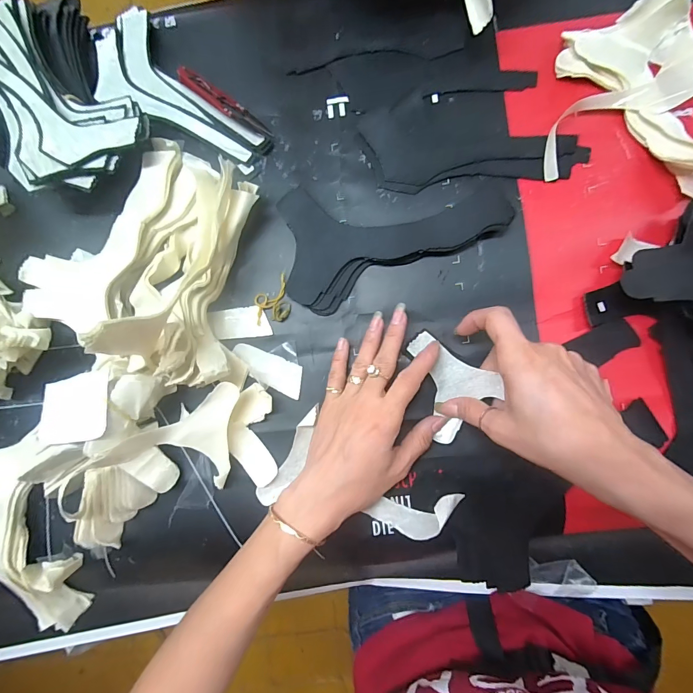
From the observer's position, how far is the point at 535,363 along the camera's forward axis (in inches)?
9.35

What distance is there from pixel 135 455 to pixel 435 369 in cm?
25.6

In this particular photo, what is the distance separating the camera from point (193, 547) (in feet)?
1.06

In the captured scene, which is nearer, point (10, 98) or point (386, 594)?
point (10, 98)

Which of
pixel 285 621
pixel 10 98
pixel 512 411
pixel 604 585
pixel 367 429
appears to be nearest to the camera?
pixel 512 411

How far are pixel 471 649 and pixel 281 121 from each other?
0.52 m

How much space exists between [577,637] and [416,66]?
53.5 centimetres

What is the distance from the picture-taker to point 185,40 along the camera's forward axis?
34.4cm

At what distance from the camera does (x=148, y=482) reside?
30.1cm

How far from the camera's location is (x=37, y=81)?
306 mm

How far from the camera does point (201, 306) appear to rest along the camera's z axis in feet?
1.01

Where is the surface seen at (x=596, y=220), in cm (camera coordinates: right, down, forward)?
(21.7, -11.0, 31.8)

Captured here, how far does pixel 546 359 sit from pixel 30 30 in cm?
50.9

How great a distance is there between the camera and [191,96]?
0.33m

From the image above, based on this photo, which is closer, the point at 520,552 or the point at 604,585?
the point at 520,552

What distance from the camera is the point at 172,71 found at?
33.8cm

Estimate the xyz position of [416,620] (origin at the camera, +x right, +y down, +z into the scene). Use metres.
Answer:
(0.073, 0.285, 0.380)

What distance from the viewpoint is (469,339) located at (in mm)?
319

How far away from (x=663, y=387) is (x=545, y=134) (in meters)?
0.24

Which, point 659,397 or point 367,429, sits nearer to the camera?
point 367,429

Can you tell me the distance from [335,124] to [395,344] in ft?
0.70

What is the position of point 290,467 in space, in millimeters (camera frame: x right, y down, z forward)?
(-49, 105, 316)

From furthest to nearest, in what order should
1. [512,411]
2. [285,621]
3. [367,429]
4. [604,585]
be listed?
1. [285,621]
2. [604,585]
3. [367,429]
4. [512,411]
